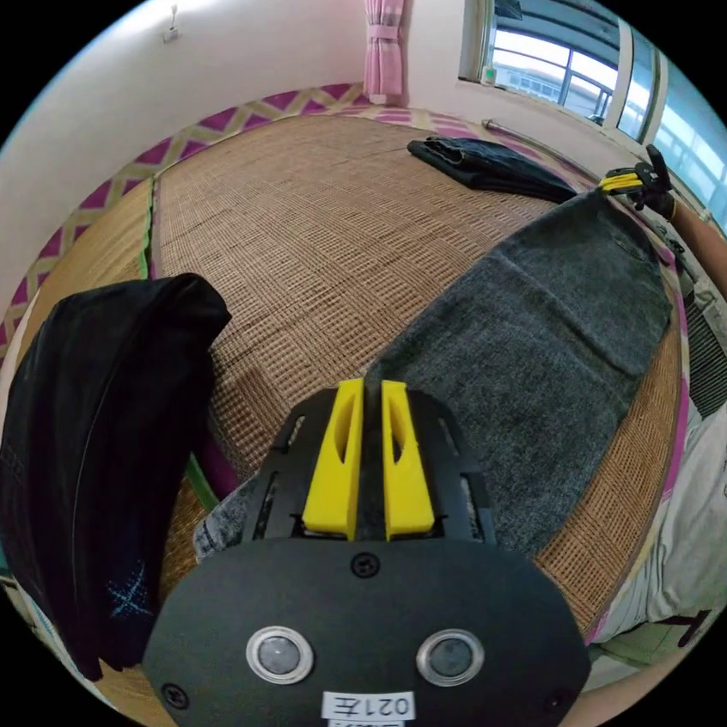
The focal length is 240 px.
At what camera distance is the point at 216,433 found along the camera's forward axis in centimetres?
15.9

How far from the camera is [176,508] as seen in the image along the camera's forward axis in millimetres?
132

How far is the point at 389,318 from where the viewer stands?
0.202 meters

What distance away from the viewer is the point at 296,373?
0.179 m

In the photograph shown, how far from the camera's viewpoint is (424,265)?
23.5 cm

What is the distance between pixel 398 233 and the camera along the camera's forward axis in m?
0.259

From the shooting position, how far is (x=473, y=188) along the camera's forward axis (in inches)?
13.55

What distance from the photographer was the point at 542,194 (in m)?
0.353
